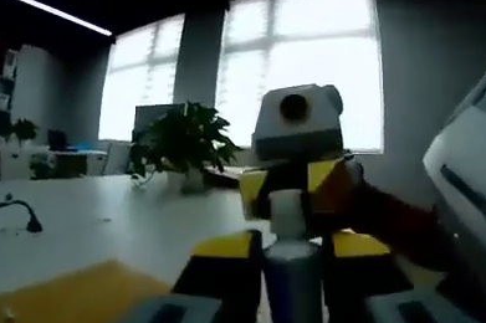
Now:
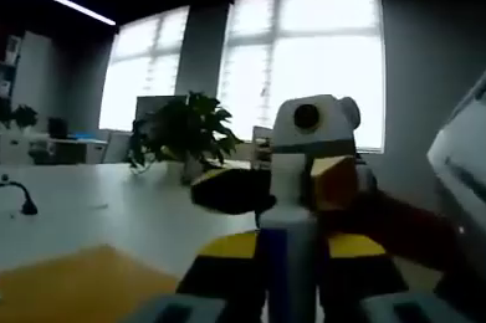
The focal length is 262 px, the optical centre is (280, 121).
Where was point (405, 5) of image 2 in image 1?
[402, 5]
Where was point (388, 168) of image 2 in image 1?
[387, 168]
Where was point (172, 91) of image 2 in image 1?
[170, 99]
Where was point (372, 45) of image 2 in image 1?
[368, 46]
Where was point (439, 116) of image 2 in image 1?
[438, 114]
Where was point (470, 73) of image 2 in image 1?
[468, 72]
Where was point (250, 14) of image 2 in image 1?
[245, 20]
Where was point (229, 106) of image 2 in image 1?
[227, 114]
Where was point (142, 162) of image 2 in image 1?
[143, 173]
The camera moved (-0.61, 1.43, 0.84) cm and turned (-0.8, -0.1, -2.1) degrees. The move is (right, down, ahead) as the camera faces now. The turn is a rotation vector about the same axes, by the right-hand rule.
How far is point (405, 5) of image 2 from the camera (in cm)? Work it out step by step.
Match in image 1: (402, 5)
Lens distortion: too large to triangulate
Depth ~ 246.4 cm
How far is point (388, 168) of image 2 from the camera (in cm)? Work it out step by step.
Match in image 1: (387, 168)
Lens distortion: too large to triangulate
Depth ~ 237.1 cm
